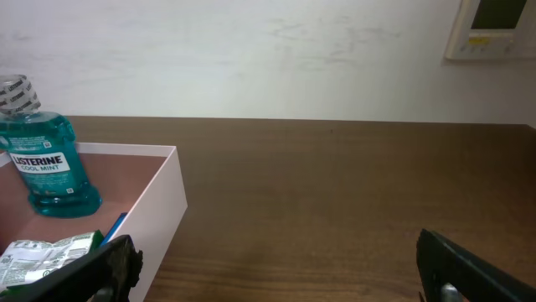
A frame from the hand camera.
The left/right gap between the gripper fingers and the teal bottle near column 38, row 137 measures 23.9 cm left.
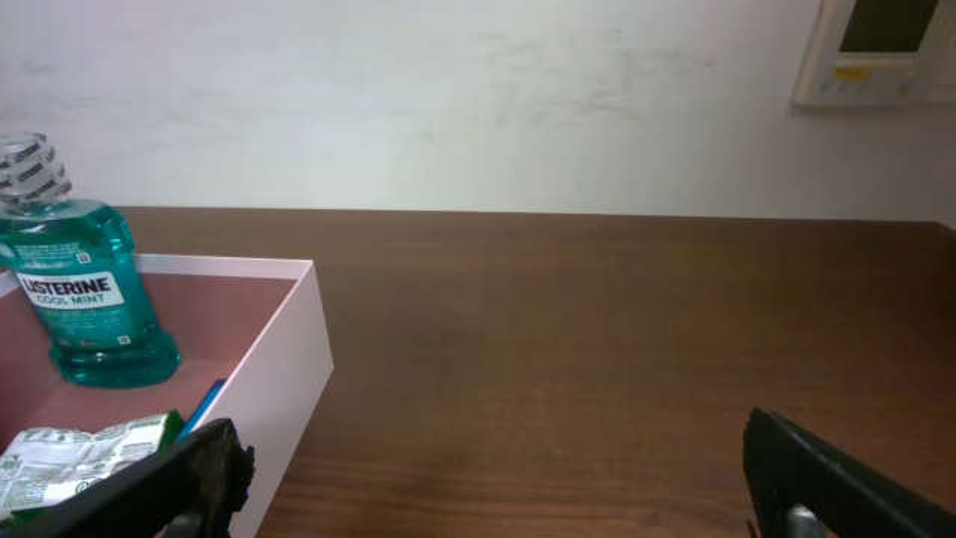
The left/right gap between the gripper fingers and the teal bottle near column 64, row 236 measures 23.9 cm left.
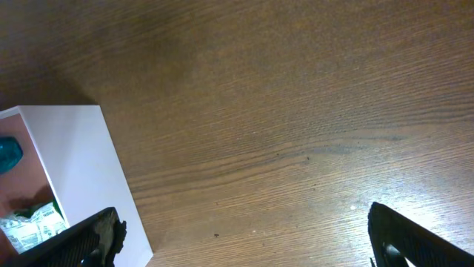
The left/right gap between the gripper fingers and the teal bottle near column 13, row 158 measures 26.3 cm left.
